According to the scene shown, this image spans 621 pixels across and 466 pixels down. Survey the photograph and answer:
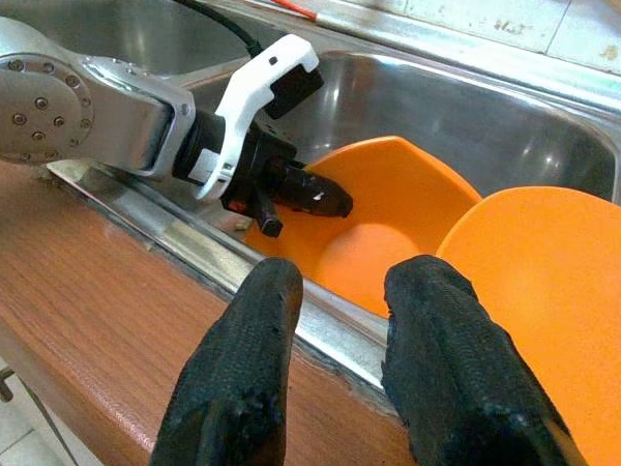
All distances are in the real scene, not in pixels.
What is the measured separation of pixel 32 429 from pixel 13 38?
0.97 metres

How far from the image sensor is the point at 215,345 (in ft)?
0.23

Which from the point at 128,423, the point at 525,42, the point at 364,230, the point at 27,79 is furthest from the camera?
the point at 525,42

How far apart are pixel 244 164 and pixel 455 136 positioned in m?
0.31

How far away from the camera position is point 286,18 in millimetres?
598

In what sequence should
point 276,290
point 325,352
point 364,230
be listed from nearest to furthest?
1. point 276,290
2. point 325,352
3. point 364,230

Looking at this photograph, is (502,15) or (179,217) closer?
(179,217)

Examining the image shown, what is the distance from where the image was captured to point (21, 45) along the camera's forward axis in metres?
0.19

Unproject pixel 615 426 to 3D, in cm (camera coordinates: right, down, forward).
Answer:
(10.6, 6.7, 14.3)

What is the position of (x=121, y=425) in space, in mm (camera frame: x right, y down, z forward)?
(-61, 63, 135)

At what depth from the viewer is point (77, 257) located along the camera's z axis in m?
0.19

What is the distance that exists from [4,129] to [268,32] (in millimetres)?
460

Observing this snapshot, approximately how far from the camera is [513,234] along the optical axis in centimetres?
20.5

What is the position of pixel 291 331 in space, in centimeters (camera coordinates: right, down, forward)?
(-0.4, 2.0, 8.2)

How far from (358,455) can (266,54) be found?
0.22 meters

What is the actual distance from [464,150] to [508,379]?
0.47 m

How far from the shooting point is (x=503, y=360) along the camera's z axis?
6.2 centimetres

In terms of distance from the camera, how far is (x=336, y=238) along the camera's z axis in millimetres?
350

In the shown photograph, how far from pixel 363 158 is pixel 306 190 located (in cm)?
5.1

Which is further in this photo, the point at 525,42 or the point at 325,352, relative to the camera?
the point at 525,42

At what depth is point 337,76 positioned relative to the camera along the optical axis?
511 mm

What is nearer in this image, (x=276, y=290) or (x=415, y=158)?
(x=276, y=290)

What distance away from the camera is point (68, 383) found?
0.14 metres
